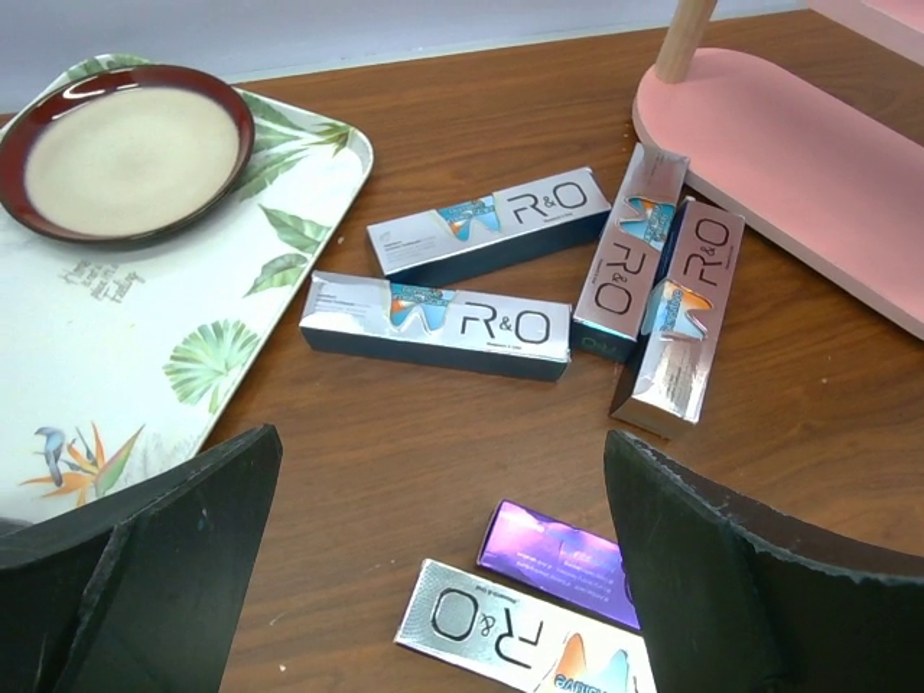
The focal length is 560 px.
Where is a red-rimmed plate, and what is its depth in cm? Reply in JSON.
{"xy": [126, 152], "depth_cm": 47.3}
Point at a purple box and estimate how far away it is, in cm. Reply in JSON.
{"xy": [546, 555], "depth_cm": 31.9}
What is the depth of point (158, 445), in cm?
37.5
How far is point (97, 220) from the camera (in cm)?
44.0
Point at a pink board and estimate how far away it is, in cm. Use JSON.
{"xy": [819, 179], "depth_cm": 48.2}
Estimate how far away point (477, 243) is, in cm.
42.1
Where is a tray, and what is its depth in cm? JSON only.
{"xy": [130, 350], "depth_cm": 40.4}
